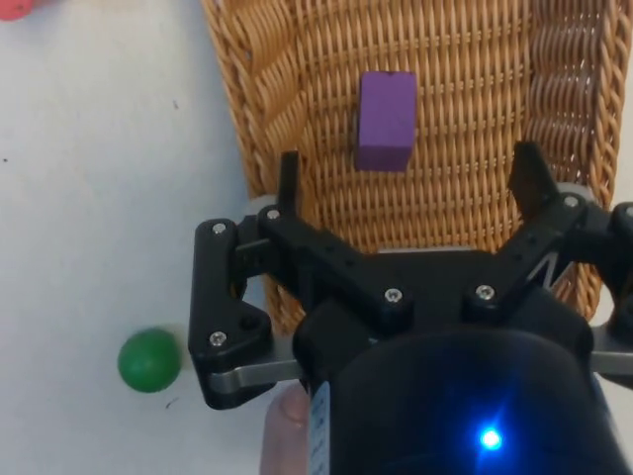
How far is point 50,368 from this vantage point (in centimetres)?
46.4

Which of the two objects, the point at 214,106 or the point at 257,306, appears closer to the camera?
the point at 214,106

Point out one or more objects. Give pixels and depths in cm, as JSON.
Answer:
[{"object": "green ball", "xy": [148, 361], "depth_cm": 41.7}, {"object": "wicker basket", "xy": [246, 88], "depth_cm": 28.8}, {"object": "purple triangular block", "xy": [386, 120], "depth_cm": 32.2}]

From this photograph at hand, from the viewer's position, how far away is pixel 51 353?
0.456m

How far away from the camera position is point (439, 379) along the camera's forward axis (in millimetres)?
110

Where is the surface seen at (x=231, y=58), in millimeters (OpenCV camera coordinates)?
(-40, -88, 282)

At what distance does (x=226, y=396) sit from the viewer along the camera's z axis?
0.148m

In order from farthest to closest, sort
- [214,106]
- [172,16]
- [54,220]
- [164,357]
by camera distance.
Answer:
[164,357], [54,220], [214,106], [172,16]

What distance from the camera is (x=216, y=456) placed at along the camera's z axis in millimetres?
519

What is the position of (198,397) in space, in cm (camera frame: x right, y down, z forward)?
(-9.6, 11.9, 48.2)

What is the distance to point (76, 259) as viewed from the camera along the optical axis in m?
0.412

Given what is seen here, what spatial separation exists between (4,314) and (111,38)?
0.221 metres

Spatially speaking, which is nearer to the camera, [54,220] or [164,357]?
[54,220]

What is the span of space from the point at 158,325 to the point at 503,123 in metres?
0.275

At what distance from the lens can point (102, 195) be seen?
0.387 m

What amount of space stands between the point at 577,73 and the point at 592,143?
0.036 metres

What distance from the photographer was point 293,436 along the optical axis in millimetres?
450

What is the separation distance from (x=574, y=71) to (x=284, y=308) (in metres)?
0.203
